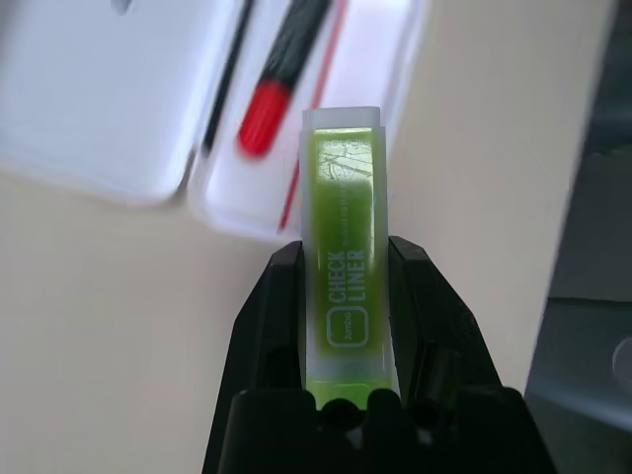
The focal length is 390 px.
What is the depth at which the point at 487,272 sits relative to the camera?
0.174 meters

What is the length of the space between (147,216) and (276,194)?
0.233ft

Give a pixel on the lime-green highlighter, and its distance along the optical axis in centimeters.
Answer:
[344, 247], 11.2 centimeters

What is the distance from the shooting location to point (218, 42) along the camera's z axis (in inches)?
7.81

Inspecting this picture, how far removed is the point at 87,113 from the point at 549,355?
0.353 metres

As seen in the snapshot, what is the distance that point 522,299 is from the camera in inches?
6.67

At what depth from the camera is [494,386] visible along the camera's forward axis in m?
0.066

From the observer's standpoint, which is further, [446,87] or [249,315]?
[446,87]

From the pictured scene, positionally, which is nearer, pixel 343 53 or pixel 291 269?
pixel 291 269

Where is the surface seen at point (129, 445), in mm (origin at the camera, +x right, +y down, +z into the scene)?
(-92, 103, 192)

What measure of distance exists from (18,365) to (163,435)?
91 mm

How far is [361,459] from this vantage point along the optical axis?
0.057 m

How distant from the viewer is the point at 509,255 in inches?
6.83

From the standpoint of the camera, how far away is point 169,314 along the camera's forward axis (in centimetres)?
19.7

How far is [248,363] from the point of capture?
7.6 cm

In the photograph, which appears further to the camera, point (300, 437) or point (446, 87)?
point (446, 87)

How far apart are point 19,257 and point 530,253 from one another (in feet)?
0.865

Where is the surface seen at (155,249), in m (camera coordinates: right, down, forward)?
(-0.083, 0.006, 0.203)
